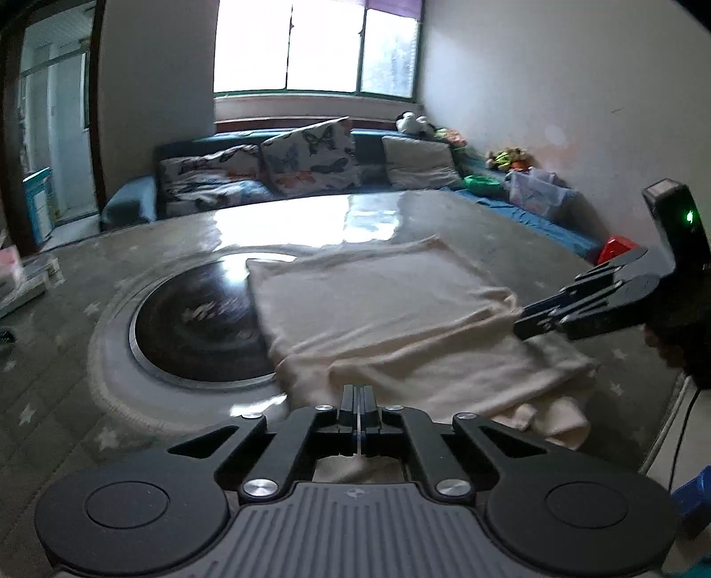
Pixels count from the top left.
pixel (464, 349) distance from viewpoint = 272 mm
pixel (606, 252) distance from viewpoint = 1392 mm
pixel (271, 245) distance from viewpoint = 452 mm
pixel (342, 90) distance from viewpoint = 2559 mm
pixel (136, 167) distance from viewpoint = 1556 mm
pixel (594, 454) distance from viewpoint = 189 mm
